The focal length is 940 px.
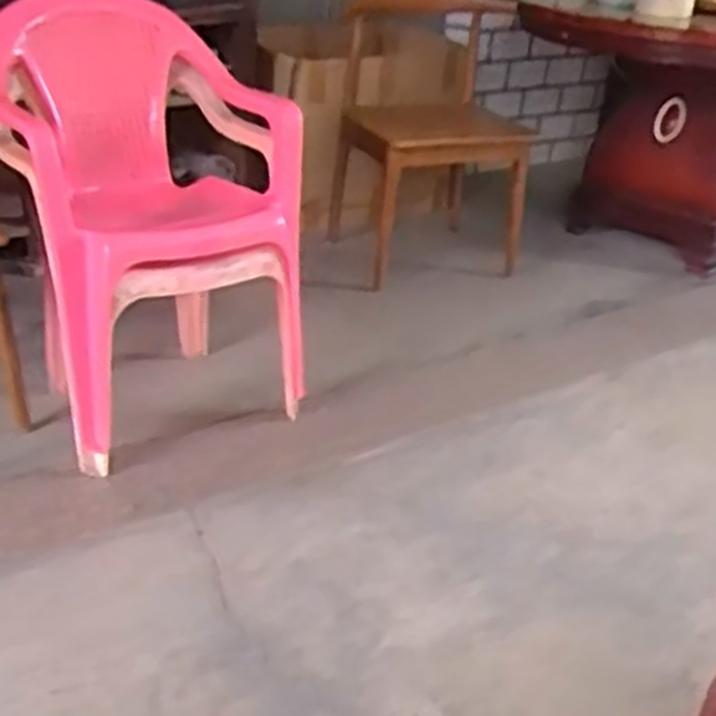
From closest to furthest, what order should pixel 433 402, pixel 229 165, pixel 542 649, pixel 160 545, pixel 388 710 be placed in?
1. pixel 388 710
2. pixel 542 649
3. pixel 160 545
4. pixel 433 402
5. pixel 229 165

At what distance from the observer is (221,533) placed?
1579 mm

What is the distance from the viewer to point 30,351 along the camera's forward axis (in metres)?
1.93

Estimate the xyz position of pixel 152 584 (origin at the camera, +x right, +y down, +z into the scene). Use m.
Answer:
(-0.325, 0.358, 1.448)

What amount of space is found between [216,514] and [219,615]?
261mm

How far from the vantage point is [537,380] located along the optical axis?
2118mm

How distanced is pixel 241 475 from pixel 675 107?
1.60 metres

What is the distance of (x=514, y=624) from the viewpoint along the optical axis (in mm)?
1450

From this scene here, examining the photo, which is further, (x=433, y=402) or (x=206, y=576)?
(x=433, y=402)

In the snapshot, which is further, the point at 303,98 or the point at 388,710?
the point at 303,98

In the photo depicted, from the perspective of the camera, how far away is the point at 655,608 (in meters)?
1.45

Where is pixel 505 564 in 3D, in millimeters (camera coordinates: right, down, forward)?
(248, 349, 1559)

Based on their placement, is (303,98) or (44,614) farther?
(303,98)

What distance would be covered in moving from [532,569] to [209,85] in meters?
1.10

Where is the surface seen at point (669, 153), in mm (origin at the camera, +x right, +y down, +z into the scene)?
(844, -549, 2628)

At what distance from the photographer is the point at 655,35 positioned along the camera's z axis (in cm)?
238.8

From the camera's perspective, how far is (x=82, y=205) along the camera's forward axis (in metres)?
1.75

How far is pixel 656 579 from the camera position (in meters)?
1.53

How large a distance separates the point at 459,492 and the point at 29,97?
3.449 feet

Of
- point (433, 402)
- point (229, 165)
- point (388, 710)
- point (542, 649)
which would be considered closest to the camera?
point (388, 710)

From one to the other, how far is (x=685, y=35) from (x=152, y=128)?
132.1 cm

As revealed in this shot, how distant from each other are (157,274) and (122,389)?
0.57 m

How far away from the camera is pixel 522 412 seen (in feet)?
6.43
